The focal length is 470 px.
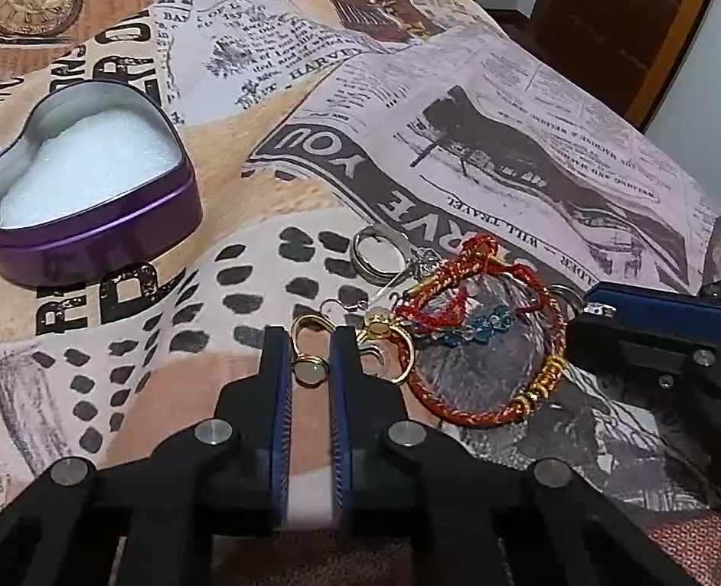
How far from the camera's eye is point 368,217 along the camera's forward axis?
170mm

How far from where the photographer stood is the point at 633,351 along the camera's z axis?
12.4 cm

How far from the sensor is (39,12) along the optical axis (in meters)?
0.344

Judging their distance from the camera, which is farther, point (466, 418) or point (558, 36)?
point (558, 36)

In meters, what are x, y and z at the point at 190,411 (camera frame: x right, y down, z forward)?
(-0.044, 0.032, 0.116)

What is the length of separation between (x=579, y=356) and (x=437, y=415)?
0.173 feet

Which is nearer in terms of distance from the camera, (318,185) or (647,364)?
(647,364)

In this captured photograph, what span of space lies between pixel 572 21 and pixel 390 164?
2.092 meters

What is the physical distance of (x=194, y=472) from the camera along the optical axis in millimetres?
72

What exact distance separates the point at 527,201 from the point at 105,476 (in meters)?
0.190

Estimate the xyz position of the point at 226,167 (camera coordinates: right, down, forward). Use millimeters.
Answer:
(-62, -57, 206)

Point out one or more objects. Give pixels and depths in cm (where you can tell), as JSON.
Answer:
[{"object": "cloth", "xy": [464, 128], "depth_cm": 23.9}, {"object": "red-and-gold braided bracelet", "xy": [496, 395]}, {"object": "pale stone", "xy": [310, 369], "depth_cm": 12.8}, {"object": "silver ring", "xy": [376, 251]}, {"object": "purple heart-shaped tin", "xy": [82, 197], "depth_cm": 16.2}]

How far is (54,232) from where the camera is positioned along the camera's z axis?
0.144m

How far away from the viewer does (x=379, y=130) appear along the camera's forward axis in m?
0.204

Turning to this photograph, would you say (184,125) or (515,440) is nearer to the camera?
(515,440)

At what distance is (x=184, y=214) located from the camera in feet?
0.576

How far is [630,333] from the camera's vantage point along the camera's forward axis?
0.413 feet

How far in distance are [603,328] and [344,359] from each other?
0.082 meters
